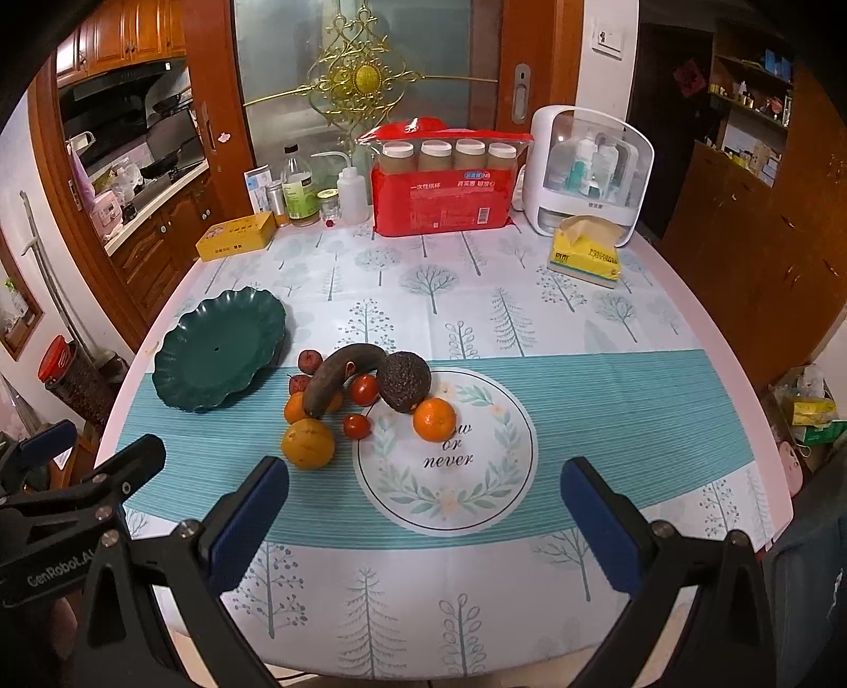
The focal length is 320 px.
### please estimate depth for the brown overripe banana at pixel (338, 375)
Around 33 cm.

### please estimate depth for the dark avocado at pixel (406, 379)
Around 33 cm.

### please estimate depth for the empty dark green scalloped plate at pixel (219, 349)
Around 42 cm.

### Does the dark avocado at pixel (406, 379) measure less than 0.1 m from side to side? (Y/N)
Y

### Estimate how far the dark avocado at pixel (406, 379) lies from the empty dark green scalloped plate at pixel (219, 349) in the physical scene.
Approximately 31 cm.

